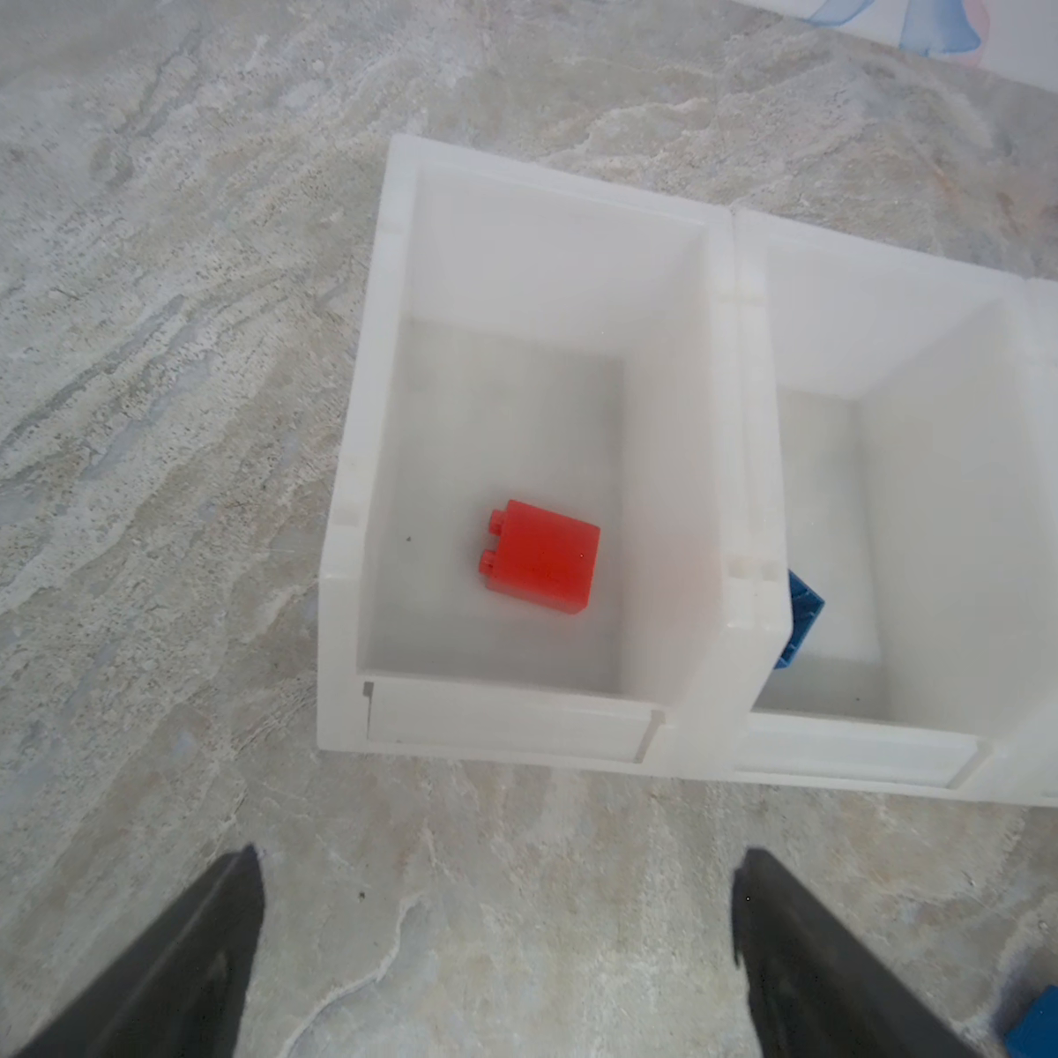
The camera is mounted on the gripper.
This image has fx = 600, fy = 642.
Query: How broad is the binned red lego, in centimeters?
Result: 3.8
